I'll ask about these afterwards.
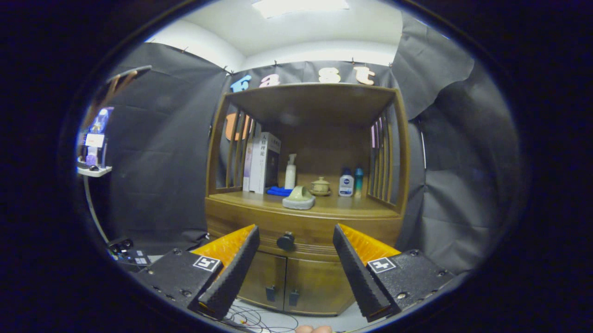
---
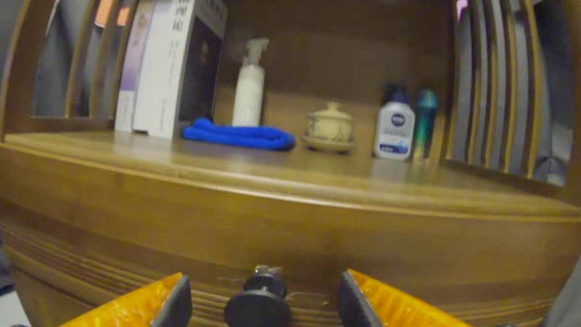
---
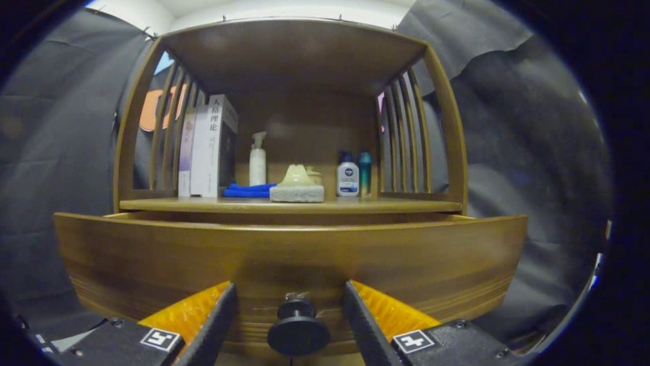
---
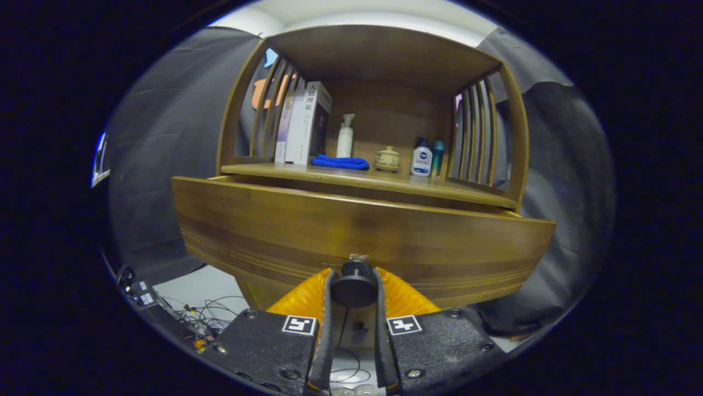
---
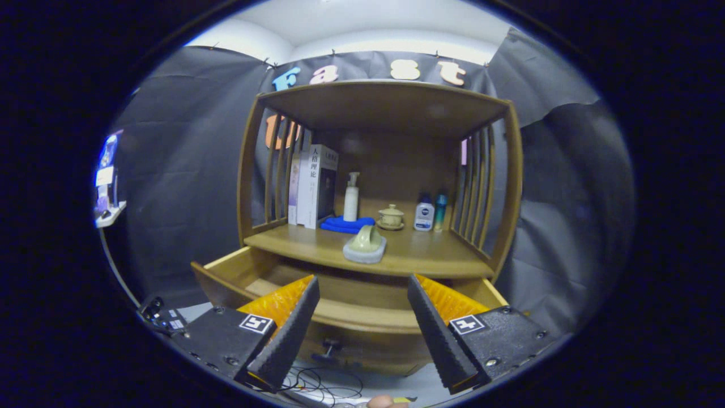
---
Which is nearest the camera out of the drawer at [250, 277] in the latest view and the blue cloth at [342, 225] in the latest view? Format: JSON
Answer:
{"answer": "drawer"}
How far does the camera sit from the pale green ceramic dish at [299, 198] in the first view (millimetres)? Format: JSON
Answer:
{"answer_mm": 360}
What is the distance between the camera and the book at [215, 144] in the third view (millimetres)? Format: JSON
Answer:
{"answer_mm": 416}
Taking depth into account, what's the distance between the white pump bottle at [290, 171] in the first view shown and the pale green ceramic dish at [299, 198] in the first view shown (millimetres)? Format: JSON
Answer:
{"answer_mm": 304}
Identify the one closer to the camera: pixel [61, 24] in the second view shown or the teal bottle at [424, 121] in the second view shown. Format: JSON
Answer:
{"answer": "teal bottle at [424, 121] in the second view shown"}
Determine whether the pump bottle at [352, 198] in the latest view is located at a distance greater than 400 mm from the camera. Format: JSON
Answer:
{"answer": true}
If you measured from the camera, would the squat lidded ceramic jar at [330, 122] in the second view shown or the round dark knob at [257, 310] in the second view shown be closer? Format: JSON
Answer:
{"answer": "round dark knob"}
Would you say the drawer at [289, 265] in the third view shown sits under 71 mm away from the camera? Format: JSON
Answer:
{"answer": false}
